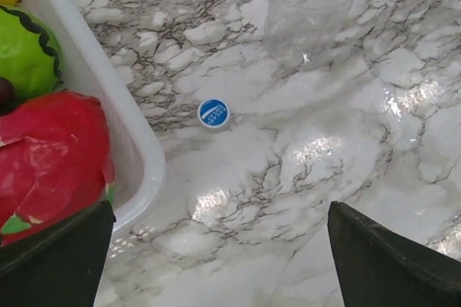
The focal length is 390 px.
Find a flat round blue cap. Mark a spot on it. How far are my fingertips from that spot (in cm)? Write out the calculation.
Where the fingertips would meet: at (218, 210), depth: about 14.9 cm
Flat round blue cap: at (213, 114), depth: about 34.2 cm
Ahead = object depth - fingertip depth = 34.2 - 14.9 = 19.3 cm
Right of the fingertips: about -1.2 cm
Down from the fingertips: about -6.1 cm
Distance = sqrt(ahead^2 + right^2 + down^2) = sqrt(19.3^2 + (-1.2)^2 + (-6.1)^2) = 20.3 cm
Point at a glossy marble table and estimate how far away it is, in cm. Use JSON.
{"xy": [390, 116], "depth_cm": 35.7}
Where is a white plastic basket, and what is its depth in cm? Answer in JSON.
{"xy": [110, 94], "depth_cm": 25.1}
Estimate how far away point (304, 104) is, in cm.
35.9
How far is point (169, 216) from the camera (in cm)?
34.1
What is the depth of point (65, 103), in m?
0.276
